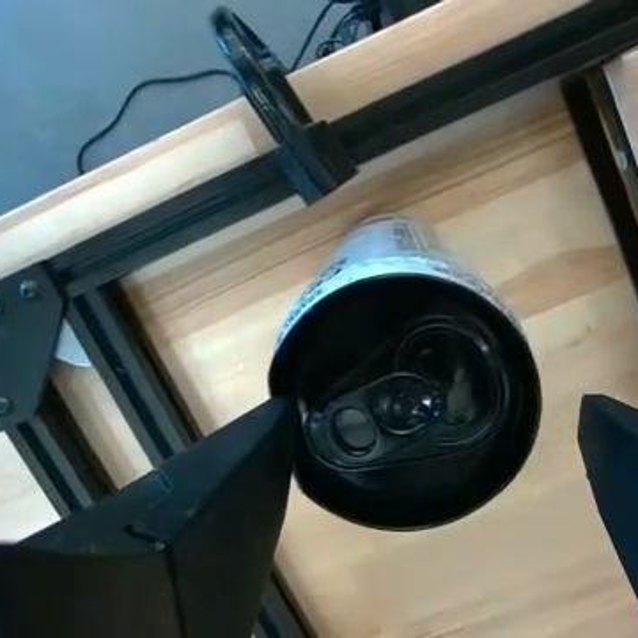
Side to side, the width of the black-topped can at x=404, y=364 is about 0.053 m.
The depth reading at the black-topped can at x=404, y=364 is 0.109 m.
